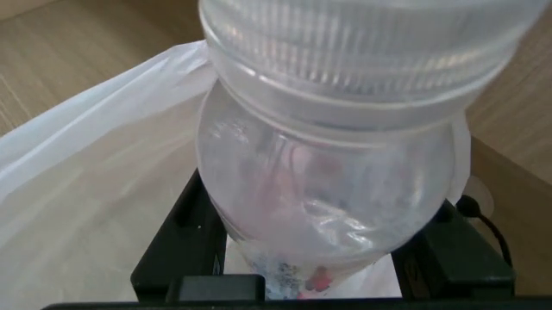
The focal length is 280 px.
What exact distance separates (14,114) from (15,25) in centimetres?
14.1

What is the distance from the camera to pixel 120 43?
0.309 m

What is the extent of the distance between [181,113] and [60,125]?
0.349 ft

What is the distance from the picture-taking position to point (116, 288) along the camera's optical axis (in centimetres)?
18.8

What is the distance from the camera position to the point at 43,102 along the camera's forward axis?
262 millimetres

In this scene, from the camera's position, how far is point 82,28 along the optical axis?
0.319 m

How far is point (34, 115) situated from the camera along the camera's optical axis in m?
0.254

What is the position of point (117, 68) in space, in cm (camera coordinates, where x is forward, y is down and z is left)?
(28.8, -8.9, 16.3)

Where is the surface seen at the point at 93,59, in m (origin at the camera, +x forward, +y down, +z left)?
(0.295, -0.100, 0.192)

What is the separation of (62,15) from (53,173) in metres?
0.222

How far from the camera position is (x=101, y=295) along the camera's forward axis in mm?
188

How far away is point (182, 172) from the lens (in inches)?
9.19

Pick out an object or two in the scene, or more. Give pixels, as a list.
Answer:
- bag (86, 172)
- bottle (346, 155)

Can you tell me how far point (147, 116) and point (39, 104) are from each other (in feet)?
0.335

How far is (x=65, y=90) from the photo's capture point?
27.1 centimetres
